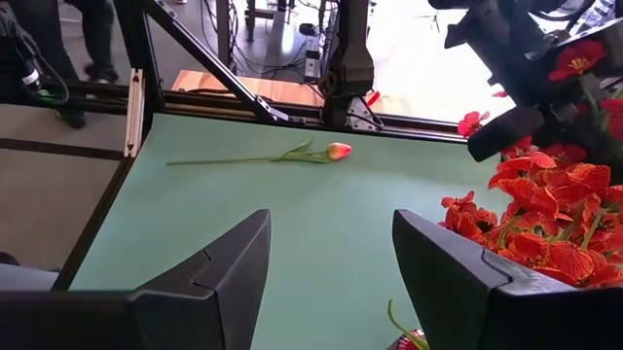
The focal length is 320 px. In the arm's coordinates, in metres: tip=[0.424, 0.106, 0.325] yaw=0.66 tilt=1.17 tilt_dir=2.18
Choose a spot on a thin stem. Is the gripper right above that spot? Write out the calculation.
Thin stem: at (600, 213)
Spot straight below the gripper: below the image
Error right in the image ≈ 0.144 m
Error up in the image ≈ 0.037 m
Image right, in the arm's axes = (cos(yaw), sin(yaw)) = (cos(0.66), sin(0.66)) = (0.790, 0.613)
Image up, in the arm's axes = (-sin(yaw), cos(yaw)) = (-0.613, 0.790)
Move = error right · image right + error up · image up = 0.144 · (0.790, 0.613) + 0.037 · (-0.613, 0.790) = (0.091, 0.118) m
Goal = tip + move = (0.424, 0.106) + (0.091, 0.118) = (0.515, 0.224) m
Distance to move = √(0.091² + 0.118²) = 0.149 m
Lined up (within 0.02 m)? 0.149 ≥ 0.02, so no
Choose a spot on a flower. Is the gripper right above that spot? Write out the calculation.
Flower: at (580, 54)
Spot straight below the gripper: below the image
Error right in the image ≈ 0.215 m
Error up in the image ≈ 0.191 m
Image right, in the arm's axes = (cos(yaw), sin(yaw)) = (cos(0.66), sin(0.66)) = (0.790, 0.613)
Image up, in the arm's axes = (-sin(yaw), cos(yaw)) = (-0.613, 0.790)
Move = error right · image right + error up · image up = 0.215 · (0.790, 0.613) + 0.191 · (-0.613, 0.790) = (0.053, 0.283) m
Goal = tip + move = (0.424, 0.106) + (0.053, 0.283) = (0.477, 0.389) m
Distance to move = √(0.053² + 0.283²) = 0.288 m
Lined up (within 0.02 m)? 0.288 ≥ 0.02, so no
